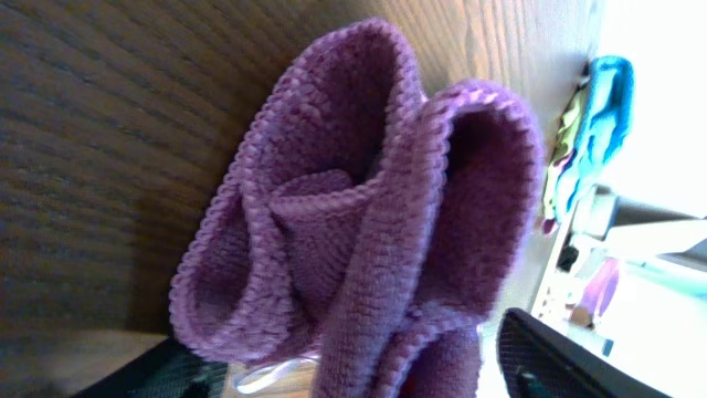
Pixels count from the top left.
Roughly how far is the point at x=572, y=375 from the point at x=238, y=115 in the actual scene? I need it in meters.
0.089 meters
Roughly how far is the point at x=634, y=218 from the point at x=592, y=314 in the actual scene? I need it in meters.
0.560 meters
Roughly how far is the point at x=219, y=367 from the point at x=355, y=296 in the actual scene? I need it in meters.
0.055 meters
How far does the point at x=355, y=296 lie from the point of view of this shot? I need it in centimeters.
6.3 centimeters
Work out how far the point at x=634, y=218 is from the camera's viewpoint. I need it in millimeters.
1230 millimeters
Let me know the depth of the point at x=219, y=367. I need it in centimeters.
9.4 centimeters
